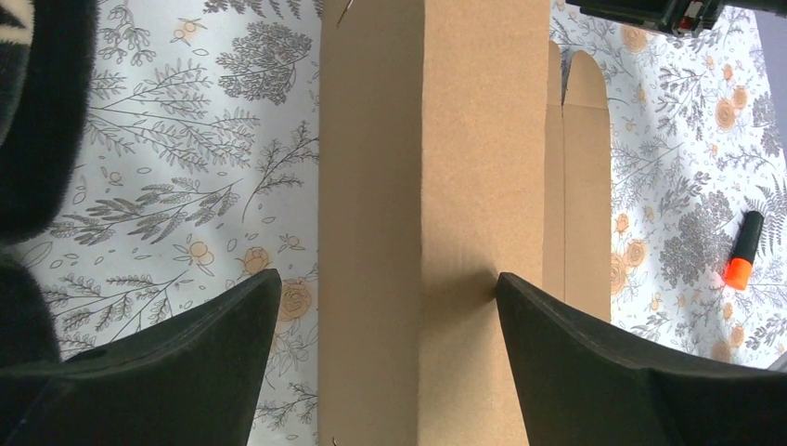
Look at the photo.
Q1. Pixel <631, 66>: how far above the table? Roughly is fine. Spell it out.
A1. Zero millimetres

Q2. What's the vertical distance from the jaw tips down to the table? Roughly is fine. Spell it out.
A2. One hundred sixty-three millimetres

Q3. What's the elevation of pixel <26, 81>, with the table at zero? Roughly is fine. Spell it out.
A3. Twenty millimetres

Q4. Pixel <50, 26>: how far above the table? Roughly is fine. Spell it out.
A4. Eighteen millimetres

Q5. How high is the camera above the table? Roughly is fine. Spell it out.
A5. Three hundred two millimetres

